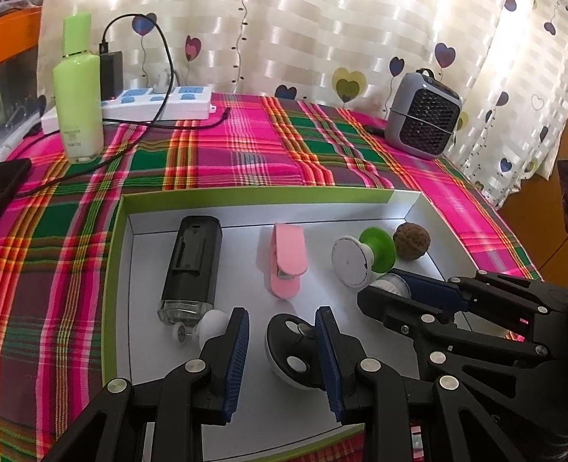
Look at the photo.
the spot at pixel (294, 83) behind the spot at pixel (190, 234) (depth) ... 29.0 centimetres
the spot at pixel (476, 182) to the spot at pixel (401, 208) straight line ... 80.0 centimetres
depth order the spot at pixel (401, 208) vs the spot at pixel (476, 182) - farther ... the spot at pixel (476, 182)
estimated depth of the spot at pixel (394, 188) ... 28.6 centimetres
depth order the spot at pixel (338, 191) vs the spot at pixel (151, 301) - farther ... the spot at pixel (338, 191)
spatial distance the spot at pixel (190, 234) to the spot at pixel (338, 191) ... 10.8 centimetres
